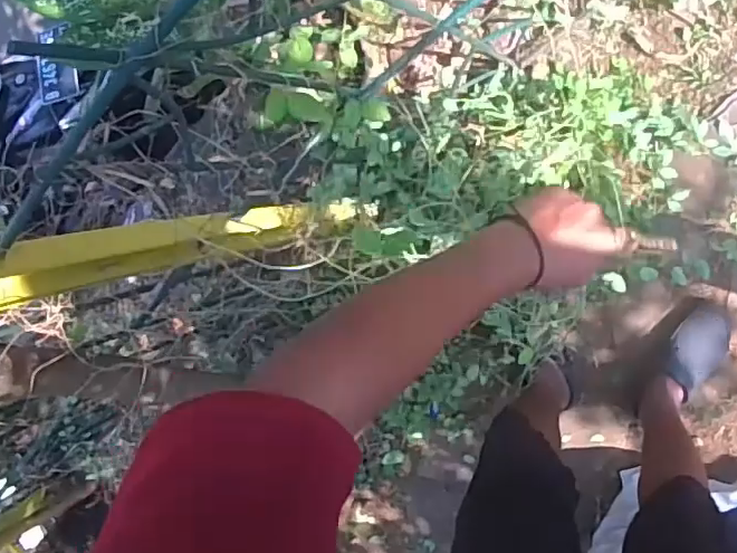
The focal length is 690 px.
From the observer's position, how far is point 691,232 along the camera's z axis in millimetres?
1172

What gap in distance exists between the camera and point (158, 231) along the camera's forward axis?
85.3 centimetres

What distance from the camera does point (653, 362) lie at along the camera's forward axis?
4.097ft

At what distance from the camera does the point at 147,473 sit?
0.956ft
